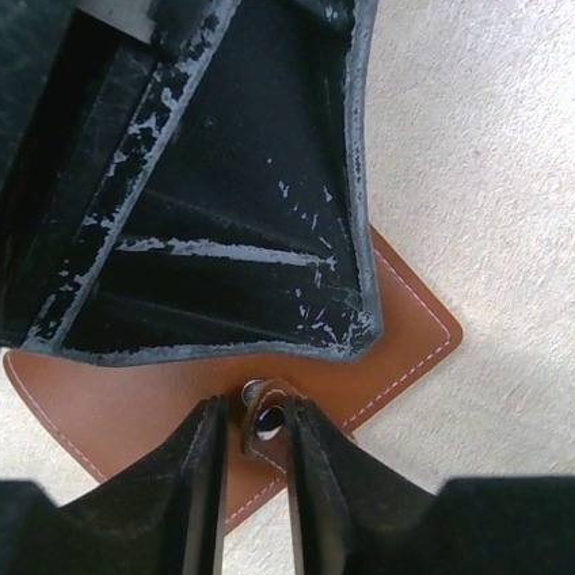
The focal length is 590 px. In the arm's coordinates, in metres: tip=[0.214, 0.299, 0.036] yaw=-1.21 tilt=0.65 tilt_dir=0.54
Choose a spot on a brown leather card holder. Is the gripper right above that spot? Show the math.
Brown leather card holder: at (109, 410)
Where the gripper would land: (270, 362)
Gap right in the image ≈ -0.046 m
Gap up in the image ≈ -0.015 m
Image right, in the arm's axes = (cos(yaw), sin(yaw)) = (cos(-1.21), sin(-1.21)) = (0.353, -0.936)
Image up, in the arm's axes = (-sin(yaw), cos(yaw)) = (0.936, 0.353)
Move = gap right × image right + gap up × image up = -0.046 × (0.353, -0.936) + (-0.015) × (0.936, 0.353) = (-0.030, 0.038) m
New position = tip + move = (0.214, 0.299) + (-0.030, 0.038) = (0.184, 0.337) m
Length of the move = √((-0.030)² + 0.038²) = 0.048 m
Lined up (within 0.02 m)? 0.048 ≥ 0.02, so no
